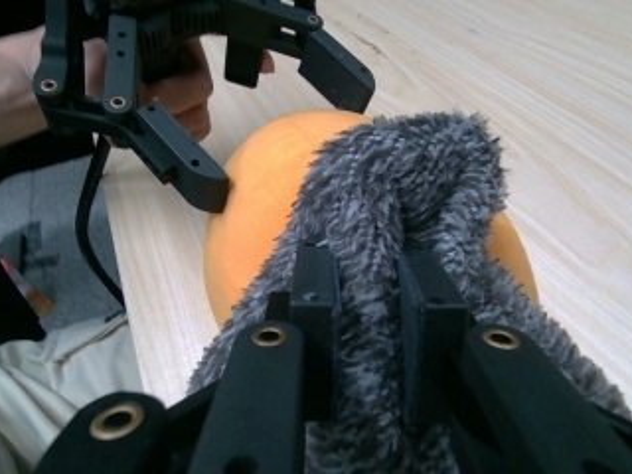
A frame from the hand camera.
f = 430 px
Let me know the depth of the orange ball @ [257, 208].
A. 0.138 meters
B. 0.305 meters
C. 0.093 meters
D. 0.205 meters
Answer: A
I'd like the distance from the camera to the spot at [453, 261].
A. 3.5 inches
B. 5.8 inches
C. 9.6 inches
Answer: A
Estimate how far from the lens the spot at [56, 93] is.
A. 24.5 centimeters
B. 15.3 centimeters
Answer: B
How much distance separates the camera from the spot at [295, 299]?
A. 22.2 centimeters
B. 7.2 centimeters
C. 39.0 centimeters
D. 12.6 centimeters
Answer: B
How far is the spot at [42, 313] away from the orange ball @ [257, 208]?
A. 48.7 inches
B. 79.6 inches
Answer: A
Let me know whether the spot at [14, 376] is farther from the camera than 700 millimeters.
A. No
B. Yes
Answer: A
